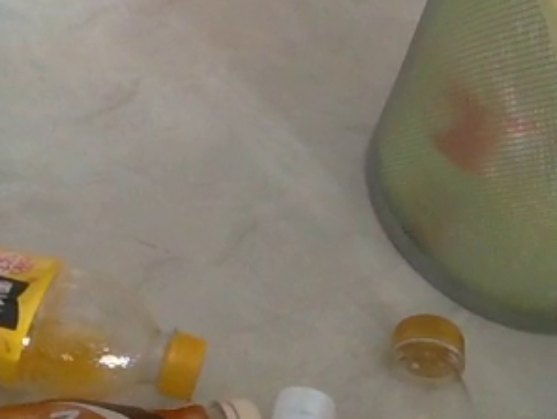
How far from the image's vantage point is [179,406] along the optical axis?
0.370 meters

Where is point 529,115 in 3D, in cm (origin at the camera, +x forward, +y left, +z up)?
(36.4, -12.6, 4.7)

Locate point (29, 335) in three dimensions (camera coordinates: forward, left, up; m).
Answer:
(0.339, 0.112, -0.055)

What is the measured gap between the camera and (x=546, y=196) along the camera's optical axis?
1.264ft

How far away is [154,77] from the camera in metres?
0.529

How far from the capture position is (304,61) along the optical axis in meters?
0.579

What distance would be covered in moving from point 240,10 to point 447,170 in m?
0.255

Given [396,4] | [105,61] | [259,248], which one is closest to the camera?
[259,248]

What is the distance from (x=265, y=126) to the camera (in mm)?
527

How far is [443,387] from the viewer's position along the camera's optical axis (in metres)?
0.436

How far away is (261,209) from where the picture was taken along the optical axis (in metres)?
0.482

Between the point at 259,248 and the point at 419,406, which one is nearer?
the point at 419,406

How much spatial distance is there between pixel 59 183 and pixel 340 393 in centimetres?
20.9

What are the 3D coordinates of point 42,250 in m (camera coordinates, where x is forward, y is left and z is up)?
(0.426, 0.134, -0.023)

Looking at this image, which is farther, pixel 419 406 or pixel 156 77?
pixel 156 77

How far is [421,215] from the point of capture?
46.3 cm

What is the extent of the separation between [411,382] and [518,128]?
15.9 cm

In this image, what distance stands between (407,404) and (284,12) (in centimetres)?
33.8

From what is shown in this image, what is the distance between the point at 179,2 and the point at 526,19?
326 millimetres

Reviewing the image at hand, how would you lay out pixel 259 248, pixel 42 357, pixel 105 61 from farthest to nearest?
pixel 105 61
pixel 259 248
pixel 42 357

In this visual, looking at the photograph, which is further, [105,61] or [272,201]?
[105,61]

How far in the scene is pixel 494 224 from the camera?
1.374 ft

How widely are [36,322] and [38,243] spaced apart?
0.098m
